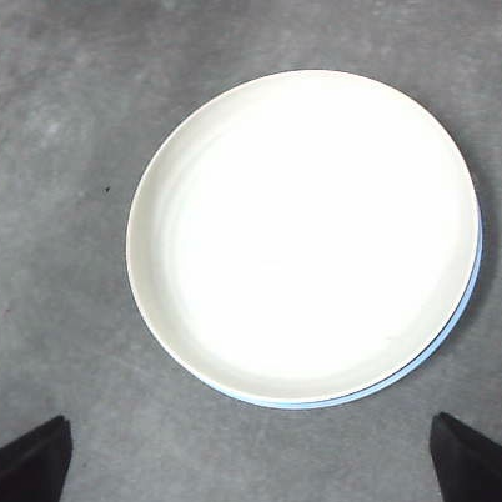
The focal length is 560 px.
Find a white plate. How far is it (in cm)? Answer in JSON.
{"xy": [304, 227], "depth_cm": 35.8}
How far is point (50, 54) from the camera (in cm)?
46.6
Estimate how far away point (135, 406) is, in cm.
34.8
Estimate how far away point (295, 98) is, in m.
0.371
